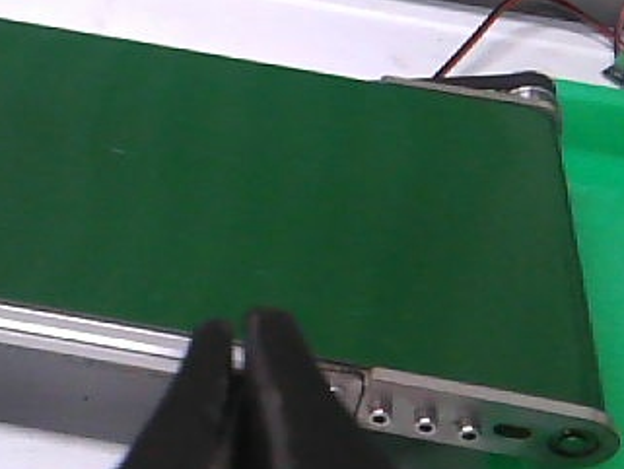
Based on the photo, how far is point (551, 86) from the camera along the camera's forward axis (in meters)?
0.43

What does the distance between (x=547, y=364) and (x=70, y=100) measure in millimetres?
204

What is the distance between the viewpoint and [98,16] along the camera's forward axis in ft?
1.73

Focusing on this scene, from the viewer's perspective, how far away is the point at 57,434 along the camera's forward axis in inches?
14.00

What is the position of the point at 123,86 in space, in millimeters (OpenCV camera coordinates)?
(-78, -61, 387)

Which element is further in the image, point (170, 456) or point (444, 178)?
point (444, 178)

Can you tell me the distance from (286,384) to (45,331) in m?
0.23

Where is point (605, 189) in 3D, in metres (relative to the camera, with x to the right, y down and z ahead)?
(0.145, -0.023, 0.491)

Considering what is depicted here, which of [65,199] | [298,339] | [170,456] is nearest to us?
[170,456]

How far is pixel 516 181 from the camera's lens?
385mm

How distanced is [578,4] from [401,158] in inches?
10.32

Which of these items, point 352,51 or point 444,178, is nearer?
point 444,178

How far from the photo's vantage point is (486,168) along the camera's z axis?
38.8cm

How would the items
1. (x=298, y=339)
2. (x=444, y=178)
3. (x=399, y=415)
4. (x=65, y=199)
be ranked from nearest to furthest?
(x=298, y=339) < (x=399, y=415) < (x=65, y=199) < (x=444, y=178)

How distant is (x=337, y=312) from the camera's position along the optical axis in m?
0.33

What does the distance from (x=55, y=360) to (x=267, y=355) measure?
23.4 cm

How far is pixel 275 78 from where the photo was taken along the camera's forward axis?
0.41 meters

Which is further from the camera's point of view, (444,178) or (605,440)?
(444,178)

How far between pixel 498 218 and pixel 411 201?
33 mm

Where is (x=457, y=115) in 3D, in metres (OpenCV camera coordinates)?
(0.062, -0.050, 0.408)

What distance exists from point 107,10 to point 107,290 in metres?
0.26

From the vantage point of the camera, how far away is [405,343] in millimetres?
324

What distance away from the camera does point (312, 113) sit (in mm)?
394
